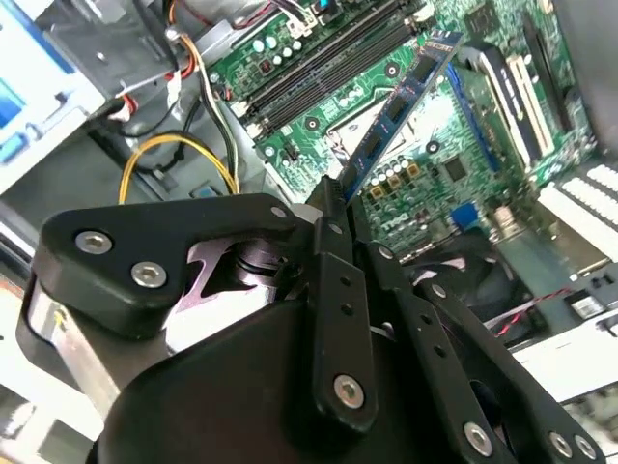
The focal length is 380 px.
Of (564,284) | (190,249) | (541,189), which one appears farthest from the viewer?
(541,189)

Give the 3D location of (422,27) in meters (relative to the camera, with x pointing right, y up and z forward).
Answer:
(0.083, 0.146, 0.276)

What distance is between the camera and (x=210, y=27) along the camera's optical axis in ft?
0.957

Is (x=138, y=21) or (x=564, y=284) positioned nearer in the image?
(x=138, y=21)

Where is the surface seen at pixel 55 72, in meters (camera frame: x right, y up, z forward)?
(-0.102, 0.063, 0.153)

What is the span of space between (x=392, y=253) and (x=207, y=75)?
0.766ft

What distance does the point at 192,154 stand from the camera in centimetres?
33.9

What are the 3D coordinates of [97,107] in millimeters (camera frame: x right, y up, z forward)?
(-93, 54, 168)

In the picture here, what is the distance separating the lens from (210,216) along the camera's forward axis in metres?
0.099

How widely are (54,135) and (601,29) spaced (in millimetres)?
330

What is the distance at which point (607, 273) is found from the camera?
24.5 cm

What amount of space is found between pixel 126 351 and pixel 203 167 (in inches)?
11.51

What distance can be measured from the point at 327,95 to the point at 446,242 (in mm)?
154

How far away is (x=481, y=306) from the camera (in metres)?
0.252

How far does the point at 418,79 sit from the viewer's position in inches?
5.94

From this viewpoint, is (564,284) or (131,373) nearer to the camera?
(131,373)

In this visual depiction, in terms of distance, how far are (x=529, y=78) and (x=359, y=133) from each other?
13.5cm

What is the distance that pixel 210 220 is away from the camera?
0.097 m

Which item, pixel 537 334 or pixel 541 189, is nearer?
pixel 537 334

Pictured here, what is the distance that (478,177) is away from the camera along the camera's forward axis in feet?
1.125

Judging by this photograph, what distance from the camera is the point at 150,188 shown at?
1.161 feet

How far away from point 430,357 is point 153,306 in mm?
58

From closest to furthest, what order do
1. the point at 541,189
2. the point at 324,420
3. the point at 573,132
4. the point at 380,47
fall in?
the point at 324,420, the point at 380,47, the point at 573,132, the point at 541,189
